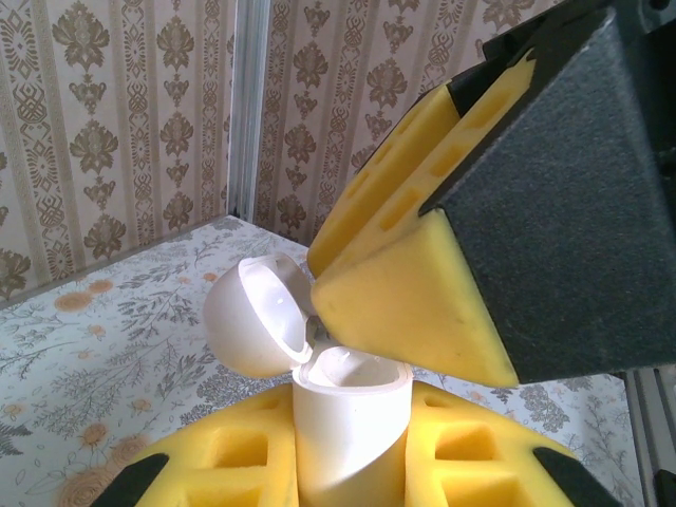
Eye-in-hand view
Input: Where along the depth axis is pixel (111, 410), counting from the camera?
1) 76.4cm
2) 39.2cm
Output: 2
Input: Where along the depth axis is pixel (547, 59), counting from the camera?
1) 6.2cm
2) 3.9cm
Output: 1
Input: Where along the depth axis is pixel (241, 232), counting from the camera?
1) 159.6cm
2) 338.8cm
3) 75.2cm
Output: 3
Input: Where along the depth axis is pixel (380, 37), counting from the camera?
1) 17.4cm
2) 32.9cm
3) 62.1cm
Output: 3
